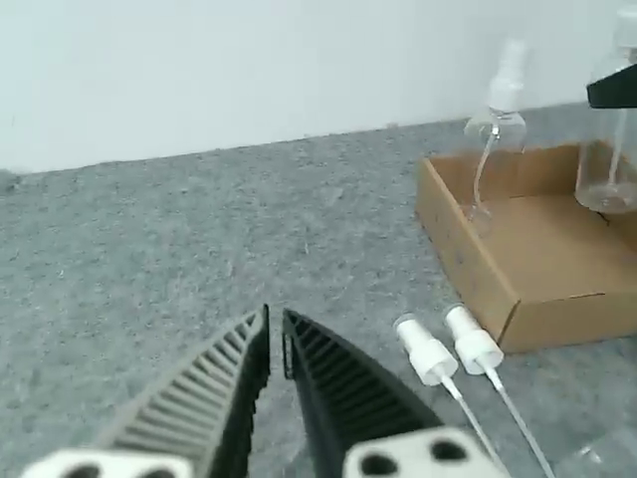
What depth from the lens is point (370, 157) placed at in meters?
0.457

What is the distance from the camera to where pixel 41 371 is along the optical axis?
0.285 m

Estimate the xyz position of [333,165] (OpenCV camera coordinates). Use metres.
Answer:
(0.017, -0.077, 0.445)

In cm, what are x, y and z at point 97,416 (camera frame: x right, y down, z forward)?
(-12.8, 10.1, 26.1)

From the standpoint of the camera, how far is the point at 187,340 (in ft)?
0.989

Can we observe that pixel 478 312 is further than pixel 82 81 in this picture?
No

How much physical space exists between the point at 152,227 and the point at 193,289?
0.082m

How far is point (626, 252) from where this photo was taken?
0.351 metres

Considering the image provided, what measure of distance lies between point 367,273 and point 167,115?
0.278m

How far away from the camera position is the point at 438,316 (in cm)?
32.0

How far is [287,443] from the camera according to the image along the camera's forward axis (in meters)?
0.250

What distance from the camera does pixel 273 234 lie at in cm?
37.3

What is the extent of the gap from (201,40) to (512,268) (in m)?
0.345

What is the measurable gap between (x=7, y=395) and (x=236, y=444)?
257 millimetres

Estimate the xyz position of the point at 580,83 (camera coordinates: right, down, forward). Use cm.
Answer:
(32.6, -19.8, 55.7)

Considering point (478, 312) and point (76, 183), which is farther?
point (76, 183)

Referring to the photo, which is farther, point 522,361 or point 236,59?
point 236,59

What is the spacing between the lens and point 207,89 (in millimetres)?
461

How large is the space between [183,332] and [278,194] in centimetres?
15.8

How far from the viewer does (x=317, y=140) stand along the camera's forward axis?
1.574ft

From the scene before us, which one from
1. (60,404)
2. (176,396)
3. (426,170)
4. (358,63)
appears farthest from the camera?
(358,63)

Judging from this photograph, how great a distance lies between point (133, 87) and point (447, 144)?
32.3cm

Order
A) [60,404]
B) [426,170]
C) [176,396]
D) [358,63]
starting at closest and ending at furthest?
[176,396] → [60,404] → [426,170] → [358,63]
